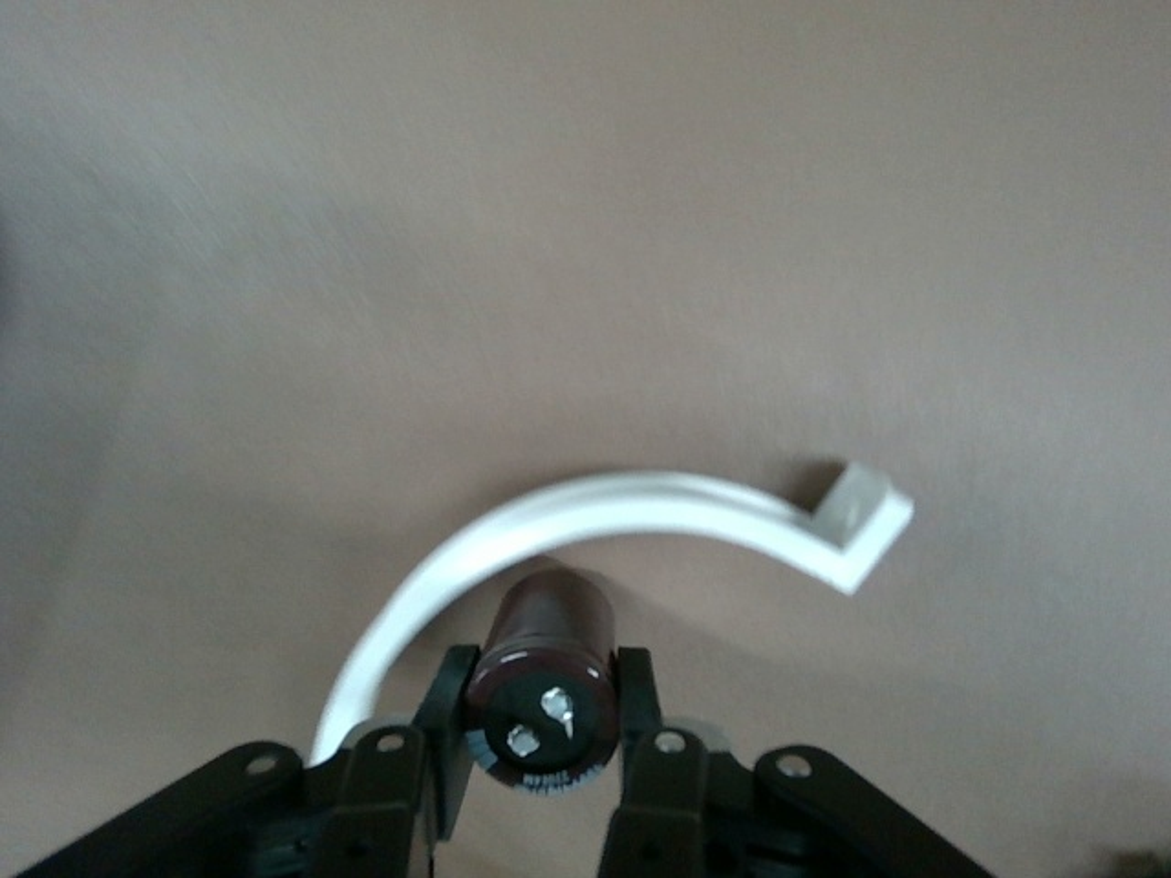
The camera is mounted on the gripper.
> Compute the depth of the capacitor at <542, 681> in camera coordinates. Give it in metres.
0.133 metres.
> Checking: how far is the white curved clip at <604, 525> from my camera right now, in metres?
0.164 metres.
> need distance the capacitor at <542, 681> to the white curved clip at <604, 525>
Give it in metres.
0.042 metres.
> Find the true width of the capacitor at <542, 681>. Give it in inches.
1.1 inches.
